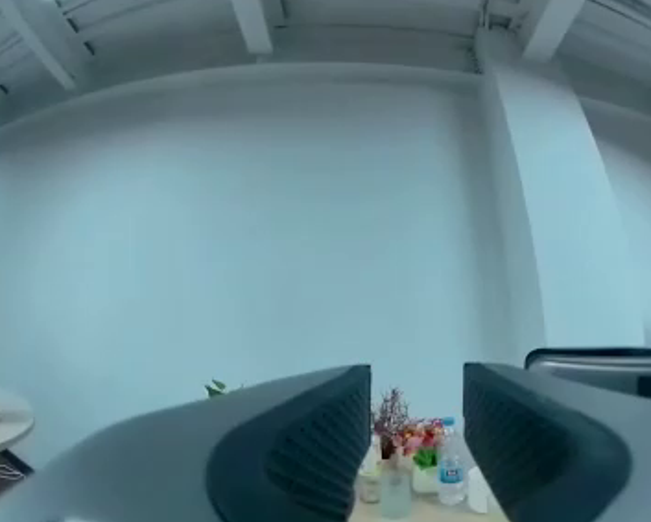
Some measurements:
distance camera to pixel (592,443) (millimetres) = 33
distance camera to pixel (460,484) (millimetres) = 524
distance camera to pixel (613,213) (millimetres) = 787
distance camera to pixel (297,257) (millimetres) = 1261
